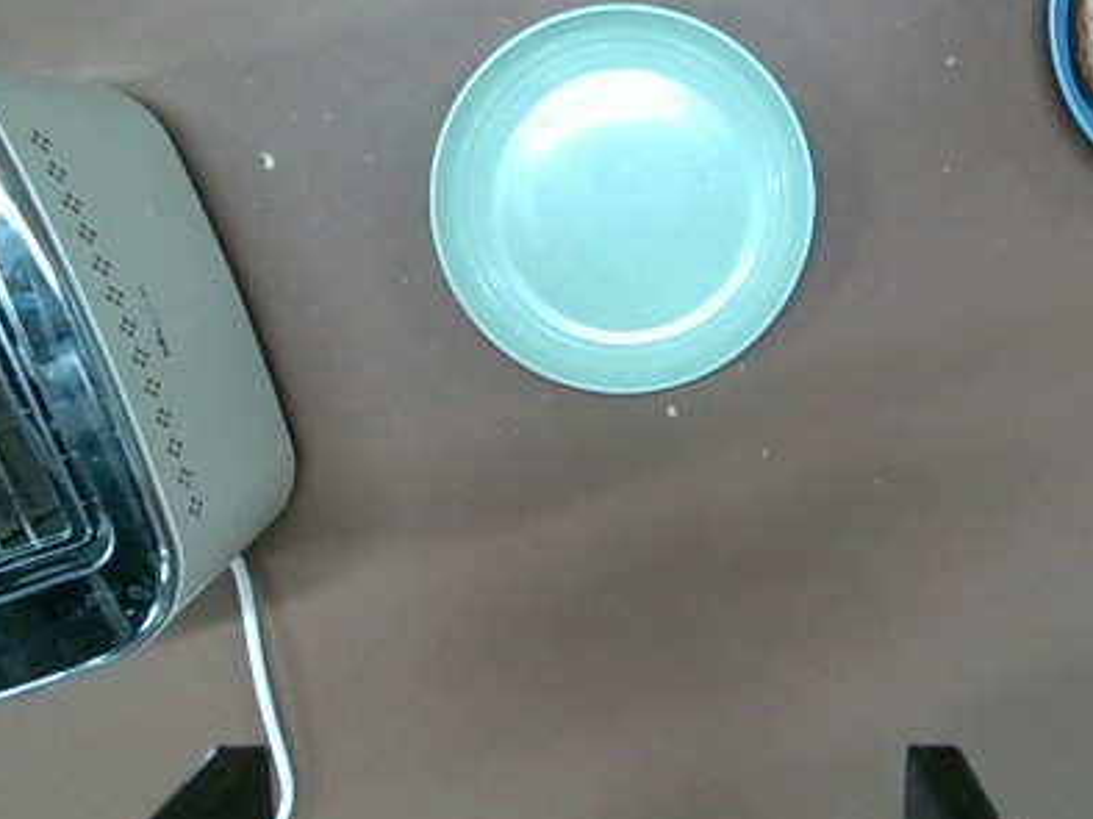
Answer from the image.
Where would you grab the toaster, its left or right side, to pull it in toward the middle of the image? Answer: right
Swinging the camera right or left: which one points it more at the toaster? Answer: left
